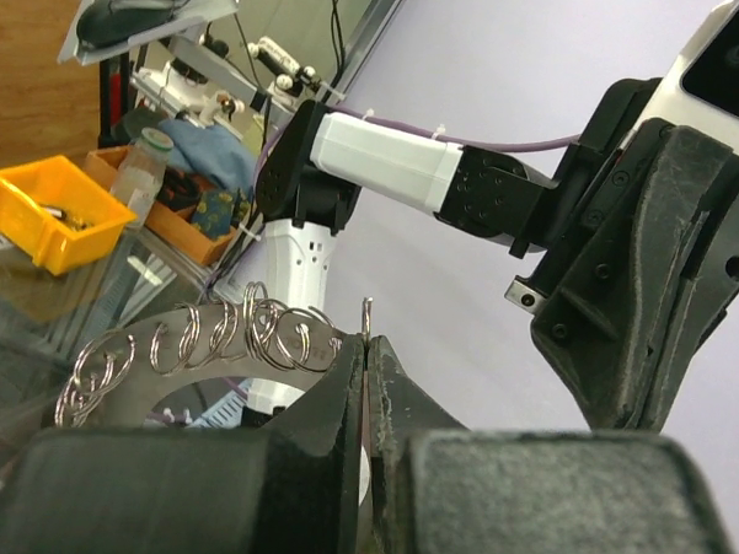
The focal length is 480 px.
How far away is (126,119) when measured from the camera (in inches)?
58.35

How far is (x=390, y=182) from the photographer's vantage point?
0.400m

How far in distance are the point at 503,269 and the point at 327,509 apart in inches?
26.37

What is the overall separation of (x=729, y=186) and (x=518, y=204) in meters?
0.145

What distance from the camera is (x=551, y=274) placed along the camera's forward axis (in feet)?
0.705

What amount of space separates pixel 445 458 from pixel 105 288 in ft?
2.421

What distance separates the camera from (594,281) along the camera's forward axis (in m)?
0.194

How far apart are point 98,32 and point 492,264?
551mm

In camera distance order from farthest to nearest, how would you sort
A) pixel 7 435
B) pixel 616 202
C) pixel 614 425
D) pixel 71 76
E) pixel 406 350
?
pixel 71 76 > pixel 406 350 > pixel 7 435 > pixel 616 202 > pixel 614 425

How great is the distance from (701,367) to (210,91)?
1.261 m

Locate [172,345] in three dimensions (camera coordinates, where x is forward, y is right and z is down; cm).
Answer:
(16.1, -6.6, 2.3)

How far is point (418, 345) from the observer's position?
30.14 inches

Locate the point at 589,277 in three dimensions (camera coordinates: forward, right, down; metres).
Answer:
(0.195, 0.090, 0.000)

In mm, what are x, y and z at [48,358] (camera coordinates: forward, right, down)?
(539, -363, 92)

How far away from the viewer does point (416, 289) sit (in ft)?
2.436

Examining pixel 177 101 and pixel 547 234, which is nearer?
pixel 547 234

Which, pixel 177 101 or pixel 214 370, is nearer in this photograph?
pixel 214 370

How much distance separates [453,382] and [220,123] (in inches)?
37.17

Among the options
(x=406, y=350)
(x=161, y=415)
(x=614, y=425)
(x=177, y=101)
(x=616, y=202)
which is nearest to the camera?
(x=614, y=425)

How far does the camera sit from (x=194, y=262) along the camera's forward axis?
2.690 ft

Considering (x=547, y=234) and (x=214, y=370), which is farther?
(x=547, y=234)

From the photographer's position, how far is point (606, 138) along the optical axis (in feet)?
0.915

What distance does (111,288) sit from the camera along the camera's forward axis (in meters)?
0.677
